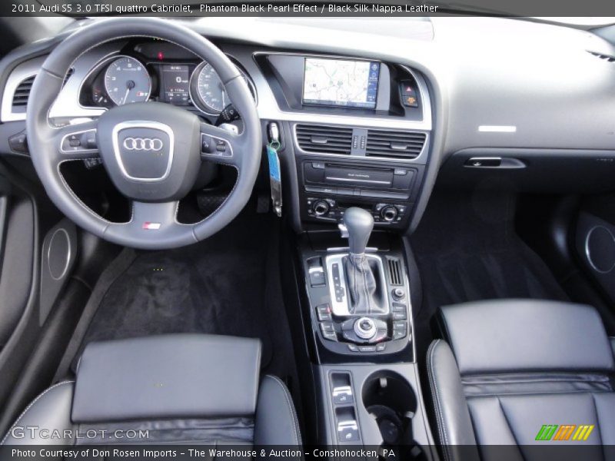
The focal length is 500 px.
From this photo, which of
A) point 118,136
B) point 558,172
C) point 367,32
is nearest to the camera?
point 118,136

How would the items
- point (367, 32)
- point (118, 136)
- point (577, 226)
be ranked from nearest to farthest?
point (118, 136), point (367, 32), point (577, 226)

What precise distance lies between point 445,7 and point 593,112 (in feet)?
1.91

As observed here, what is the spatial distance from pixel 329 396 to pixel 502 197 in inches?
59.2

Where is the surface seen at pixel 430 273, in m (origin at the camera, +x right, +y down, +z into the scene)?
(0.56, 0.20, 2.24)

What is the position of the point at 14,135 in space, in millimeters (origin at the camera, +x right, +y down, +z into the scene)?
(-872, -282, 1481)

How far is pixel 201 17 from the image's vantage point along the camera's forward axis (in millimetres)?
1470

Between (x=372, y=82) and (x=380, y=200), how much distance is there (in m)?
0.37

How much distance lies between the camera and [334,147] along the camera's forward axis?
1492 mm

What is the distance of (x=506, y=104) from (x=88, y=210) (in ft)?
4.09

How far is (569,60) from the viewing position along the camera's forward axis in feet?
5.19

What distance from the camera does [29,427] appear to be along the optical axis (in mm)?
1179

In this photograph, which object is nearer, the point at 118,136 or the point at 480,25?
the point at 118,136

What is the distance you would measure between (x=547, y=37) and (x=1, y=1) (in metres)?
1.67

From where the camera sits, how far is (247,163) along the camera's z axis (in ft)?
3.94

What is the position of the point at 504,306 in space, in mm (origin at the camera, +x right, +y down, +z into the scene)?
(595, 228, 1503)

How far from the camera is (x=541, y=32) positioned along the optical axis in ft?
5.42

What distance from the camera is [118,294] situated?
211 cm

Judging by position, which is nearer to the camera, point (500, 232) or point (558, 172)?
point (558, 172)

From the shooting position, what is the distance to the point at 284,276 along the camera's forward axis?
6.45 ft

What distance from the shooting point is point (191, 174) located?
125 cm

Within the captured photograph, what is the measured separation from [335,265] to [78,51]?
3.08 feet

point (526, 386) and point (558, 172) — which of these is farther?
point (558, 172)
